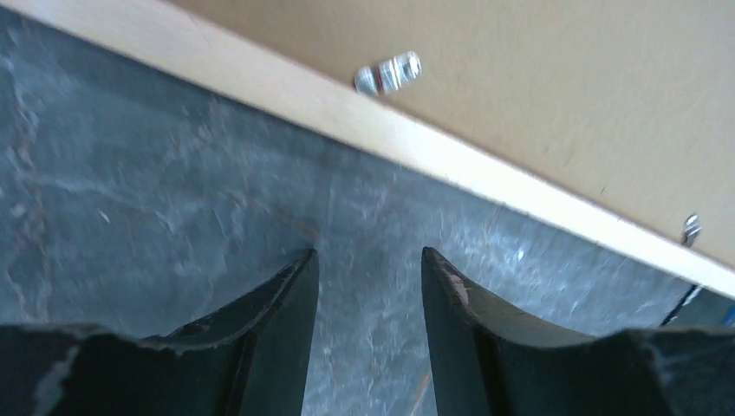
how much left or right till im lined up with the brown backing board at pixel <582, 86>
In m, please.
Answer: Right 0.087 m.
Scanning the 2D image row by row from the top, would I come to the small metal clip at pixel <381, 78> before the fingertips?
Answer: Yes.
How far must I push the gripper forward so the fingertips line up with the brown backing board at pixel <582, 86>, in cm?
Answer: 5.2 cm.
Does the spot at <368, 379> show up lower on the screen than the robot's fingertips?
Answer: Yes.
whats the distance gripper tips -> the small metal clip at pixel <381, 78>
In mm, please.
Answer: 67 mm.
